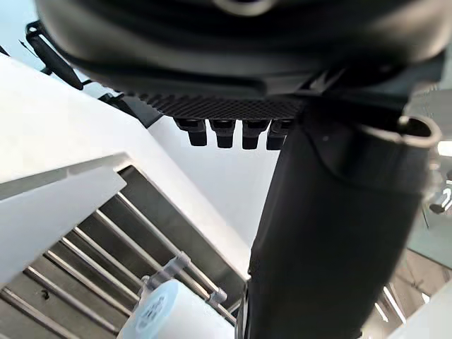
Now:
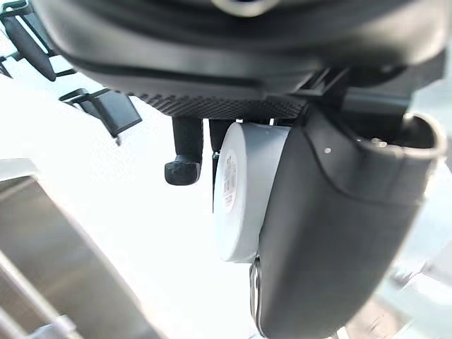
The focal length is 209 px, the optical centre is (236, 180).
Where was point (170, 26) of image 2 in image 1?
on the gripper
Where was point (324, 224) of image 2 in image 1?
on the gripper
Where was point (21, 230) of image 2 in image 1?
[132, 205]
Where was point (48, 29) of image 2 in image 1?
on the gripper
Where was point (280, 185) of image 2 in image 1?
on the gripper
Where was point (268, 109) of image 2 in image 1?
on the gripper
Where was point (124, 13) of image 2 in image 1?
on the gripper
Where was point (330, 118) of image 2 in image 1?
on the gripper
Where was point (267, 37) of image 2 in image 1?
on the gripper
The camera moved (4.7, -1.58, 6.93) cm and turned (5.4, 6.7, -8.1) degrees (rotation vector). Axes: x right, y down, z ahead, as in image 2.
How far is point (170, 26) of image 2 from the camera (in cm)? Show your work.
In image 1: it moves with the camera, so can't triangulate
Estimated depth ≈ 4.0 cm
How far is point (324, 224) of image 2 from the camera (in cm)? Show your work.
In image 1: it moves with the camera, so can't triangulate
Estimated depth ≈ 4.8 cm
